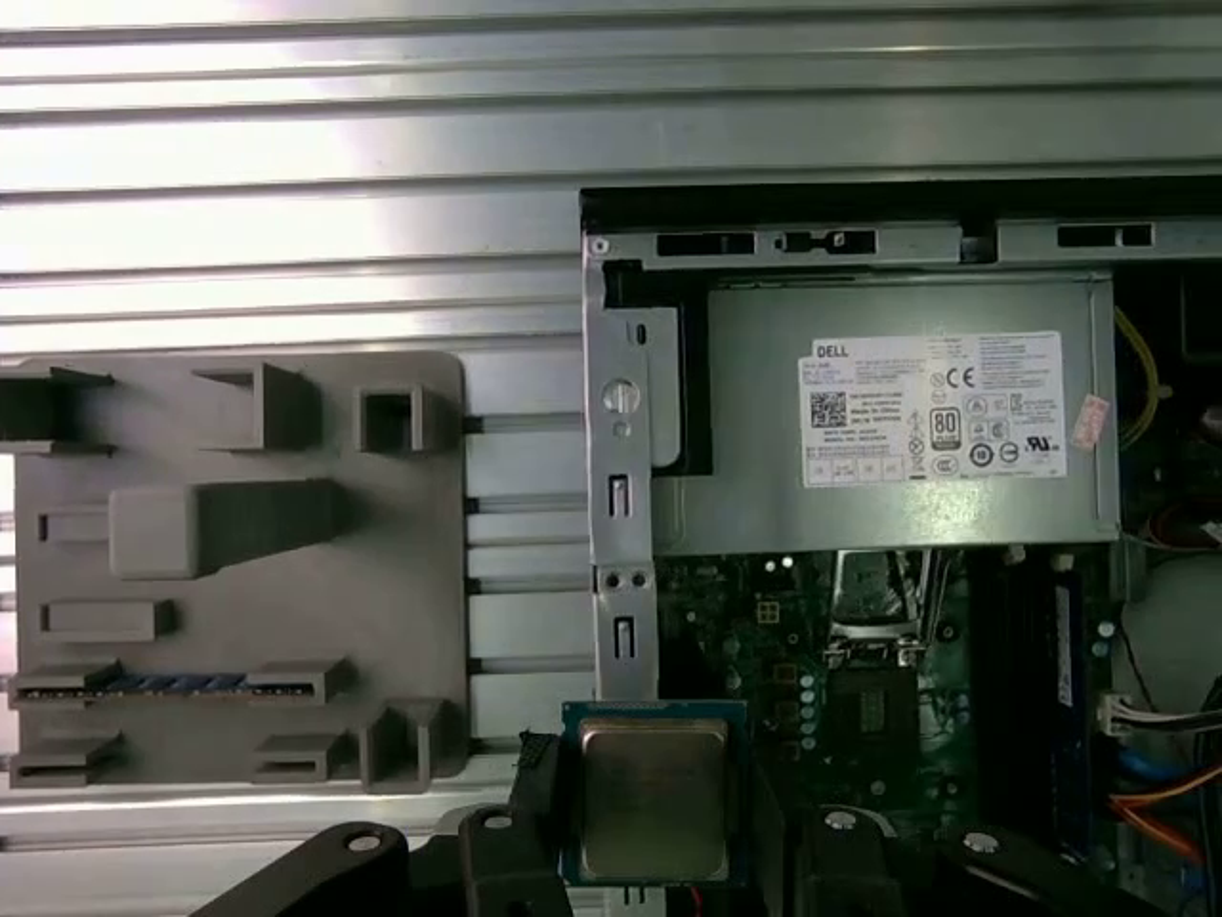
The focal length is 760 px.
true length of the white label at (965, 405) (cm)	7.6
depth of the white label at (965, 405) (cm)	21.7
the white label at (965, 405) grip opening (cm)	4.1
